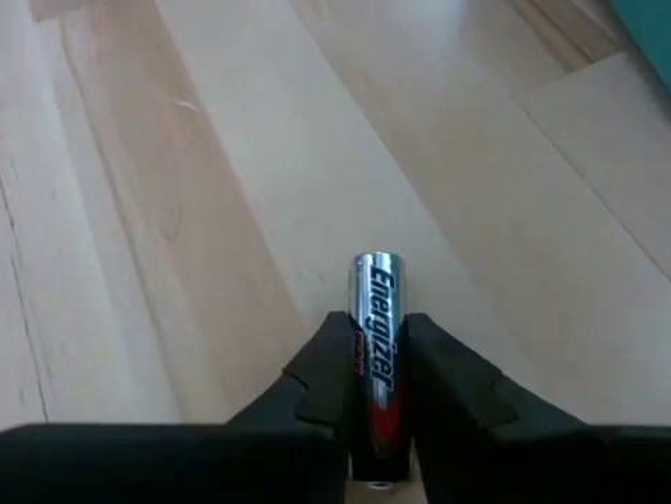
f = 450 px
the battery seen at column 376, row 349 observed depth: 0.09 m
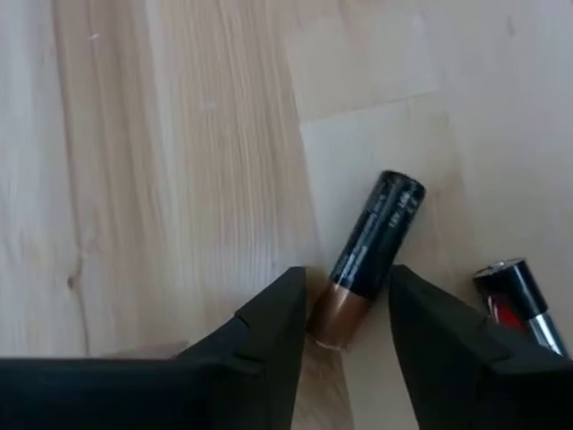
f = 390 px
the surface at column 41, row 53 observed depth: 0.14 m
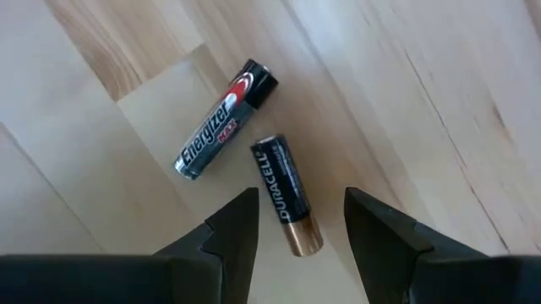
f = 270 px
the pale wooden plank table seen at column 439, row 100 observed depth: 0.11 m
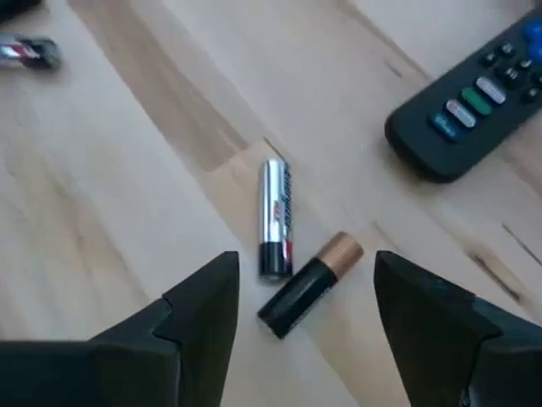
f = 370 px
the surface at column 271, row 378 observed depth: 0.14 m
